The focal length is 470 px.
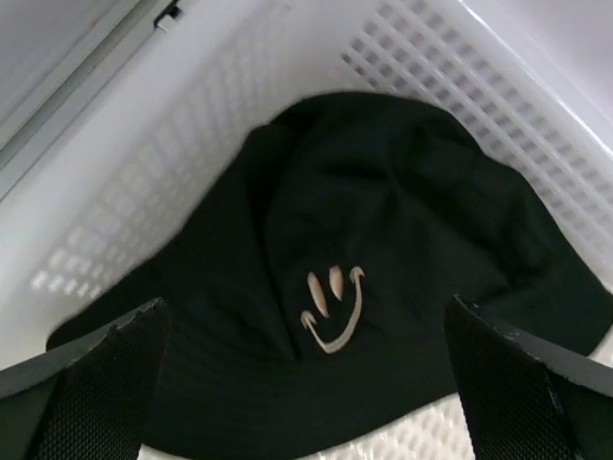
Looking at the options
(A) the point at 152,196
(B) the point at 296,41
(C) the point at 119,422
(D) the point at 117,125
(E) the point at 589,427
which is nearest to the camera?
(E) the point at 589,427

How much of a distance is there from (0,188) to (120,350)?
0.608 feet

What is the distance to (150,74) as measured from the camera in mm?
170

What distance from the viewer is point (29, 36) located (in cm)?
24.2

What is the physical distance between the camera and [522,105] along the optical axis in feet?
0.737

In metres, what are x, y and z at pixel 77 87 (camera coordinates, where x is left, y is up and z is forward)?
(0.125, 0.078, 0.258)

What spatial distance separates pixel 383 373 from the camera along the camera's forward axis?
0.248m

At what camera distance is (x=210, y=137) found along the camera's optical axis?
21.2 centimetres

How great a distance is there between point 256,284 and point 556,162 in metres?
0.165

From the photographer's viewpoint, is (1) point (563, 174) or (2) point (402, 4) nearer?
(2) point (402, 4)

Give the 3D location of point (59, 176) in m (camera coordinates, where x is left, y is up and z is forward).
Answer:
(0.085, 0.018, 0.161)

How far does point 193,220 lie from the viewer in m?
0.199

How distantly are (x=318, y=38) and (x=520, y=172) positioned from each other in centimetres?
13.1

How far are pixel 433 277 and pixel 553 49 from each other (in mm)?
115

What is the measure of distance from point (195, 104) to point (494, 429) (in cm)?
15.3

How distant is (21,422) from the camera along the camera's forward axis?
0.243ft

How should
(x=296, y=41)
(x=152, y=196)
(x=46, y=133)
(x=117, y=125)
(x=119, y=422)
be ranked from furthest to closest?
(x=46, y=133) → (x=296, y=41) → (x=152, y=196) → (x=117, y=125) → (x=119, y=422)

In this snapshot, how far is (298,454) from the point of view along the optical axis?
0.766ft

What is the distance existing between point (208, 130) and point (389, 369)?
0.154 m

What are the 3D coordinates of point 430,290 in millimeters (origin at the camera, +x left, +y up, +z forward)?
(-61, -30, 228)

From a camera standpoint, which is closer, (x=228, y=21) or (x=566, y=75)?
(x=228, y=21)

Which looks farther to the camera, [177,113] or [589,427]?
[177,113]

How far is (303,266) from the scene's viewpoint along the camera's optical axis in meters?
0.208
